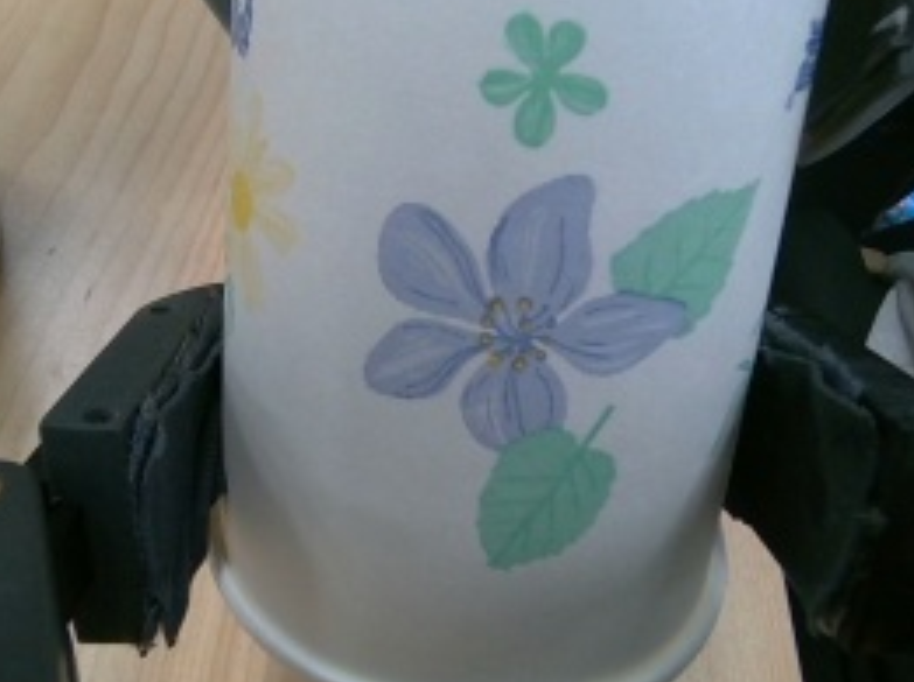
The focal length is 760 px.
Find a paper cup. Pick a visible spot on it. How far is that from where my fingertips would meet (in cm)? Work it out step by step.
Where the fingertips would meet: at (453, 379), depth ≈ 11.4 cm
Paper cup: at (527, 75), depth ≈ 5.9 cm
Ahead = object depth - fingertip depth = 5.9 - 11.4 = -5.5 cm
Right of the fingertips ≈ 0.1 cm
Down from the fingertips ≈ -2.7 cm
Distance = sqrt(ahead^2 + right^2 + down^2) = sqrt((-5.5)^2 + 0.1^2 + (-2.7)^2) = 6.1 cm
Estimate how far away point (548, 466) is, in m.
0.07
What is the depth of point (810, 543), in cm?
8.0
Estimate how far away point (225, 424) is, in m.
0.09
